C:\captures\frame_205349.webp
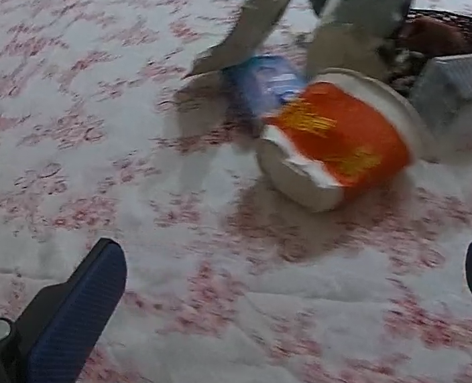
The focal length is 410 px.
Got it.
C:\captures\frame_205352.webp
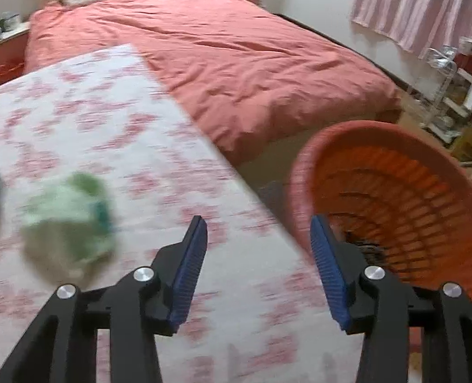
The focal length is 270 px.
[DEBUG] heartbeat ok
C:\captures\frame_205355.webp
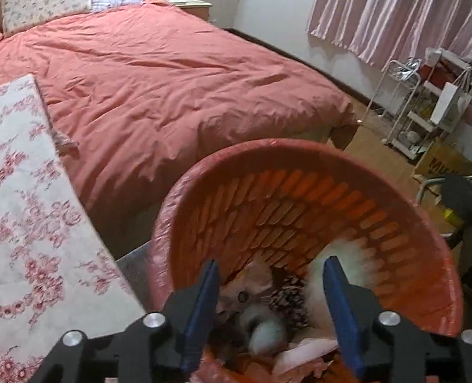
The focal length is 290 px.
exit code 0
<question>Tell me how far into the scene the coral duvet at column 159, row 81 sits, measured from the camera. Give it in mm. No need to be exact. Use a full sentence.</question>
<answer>The coral duvet at column 159, row 81 has a depth from the camera of 870 millimeters.</answer>
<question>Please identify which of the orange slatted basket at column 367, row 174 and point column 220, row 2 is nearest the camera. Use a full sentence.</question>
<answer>In this photo, of the orange slatted basket at column 367, row 174 and point column 220, row 2, the one closer to the camera is the orange slatted basket at column 367, row 174.</answer>
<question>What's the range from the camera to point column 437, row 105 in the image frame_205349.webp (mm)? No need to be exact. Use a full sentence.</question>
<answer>Along the camera's viewing axis, point column 437, row 105 in the image frame_205349.webp is 235 millimeters out.</answer>
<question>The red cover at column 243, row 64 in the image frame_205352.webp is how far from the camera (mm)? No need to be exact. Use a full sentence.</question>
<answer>The red cover at column 243, row 64 in the image frame_205352.webp is at a depth of 871 millimeters.</answer>
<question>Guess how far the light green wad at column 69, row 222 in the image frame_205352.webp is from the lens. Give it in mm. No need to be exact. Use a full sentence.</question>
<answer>By my estimate, the light green wad at column 69, row 222 in the image frame_205352.webp is 148 millimeters from the camera.</answer>
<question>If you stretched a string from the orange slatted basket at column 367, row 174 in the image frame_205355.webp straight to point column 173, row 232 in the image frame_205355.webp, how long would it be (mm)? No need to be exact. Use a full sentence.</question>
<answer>Between the orange slatted basket at column 367, row 174 in the image frame_205355.webp and point column 173, row 232 in the image frame_205355.webp, the distance is 211 millimeters.</answer>
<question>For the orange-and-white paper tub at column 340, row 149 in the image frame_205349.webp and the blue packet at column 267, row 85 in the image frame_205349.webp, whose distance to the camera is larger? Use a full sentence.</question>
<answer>Of the pair the orange-and-white paper tub at column 340, row 149 in the image frame_205349.webp and the blue packet at column 267, row 85 in the image frame_205349.webp, the one farther out is the blue packet.</answer>
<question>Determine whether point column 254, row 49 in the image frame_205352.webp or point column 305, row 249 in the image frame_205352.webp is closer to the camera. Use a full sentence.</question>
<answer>Comparing how far point column 254, row 49 in the image frame_205352.webp and point column 305, row 249 in the image frame_205352.webp are from the camera, the nearer is point column 305, row 249 in the image frame_205352.webp.</answer>
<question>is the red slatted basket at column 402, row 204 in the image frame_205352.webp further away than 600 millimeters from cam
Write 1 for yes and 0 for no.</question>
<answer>0</answer>
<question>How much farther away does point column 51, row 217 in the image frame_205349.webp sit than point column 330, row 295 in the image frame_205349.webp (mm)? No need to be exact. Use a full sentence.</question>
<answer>The extra depth of point column 51, row 217 in the image frame_205349.webp over point column 330, row 295 in the image frame_205349.webp is 36 millimeters.</answer>
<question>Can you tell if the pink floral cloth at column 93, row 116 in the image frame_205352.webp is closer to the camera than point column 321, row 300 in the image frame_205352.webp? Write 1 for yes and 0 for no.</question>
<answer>0</answer>
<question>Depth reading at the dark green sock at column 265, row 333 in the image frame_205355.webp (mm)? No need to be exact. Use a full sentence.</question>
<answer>In camera coordinates, the dark green sock at column 265, row 333 in the image frame_205355.webp has a depth of 301 millimeters.</answer>
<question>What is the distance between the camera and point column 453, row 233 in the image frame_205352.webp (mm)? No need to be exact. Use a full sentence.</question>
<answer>Measured from the camera, point column 453, row 233 in the image frame_205352.webp is 286 millimeters away.</answer>
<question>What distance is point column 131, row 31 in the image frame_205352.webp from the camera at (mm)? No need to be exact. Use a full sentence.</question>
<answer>The camera's distance to point column 131, row 31 in the image frame_205352.webp comes out to 1063 millimeters.</answer>
